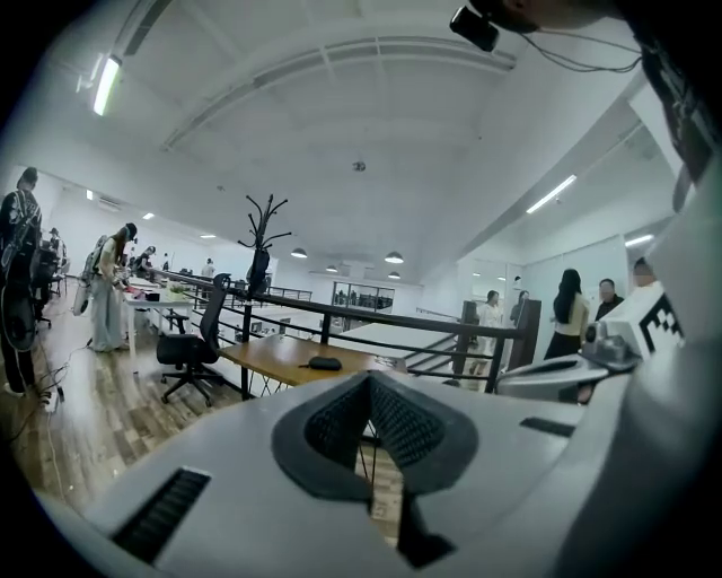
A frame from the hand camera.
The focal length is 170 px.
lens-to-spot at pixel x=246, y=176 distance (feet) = 10.5
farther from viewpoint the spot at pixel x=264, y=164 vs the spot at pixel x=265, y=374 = spot at pixel x=264, y=164
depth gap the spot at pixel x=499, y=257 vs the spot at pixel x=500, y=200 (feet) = 5.9
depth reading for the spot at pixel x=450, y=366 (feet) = 8.2
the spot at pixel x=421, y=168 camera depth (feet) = 8.8
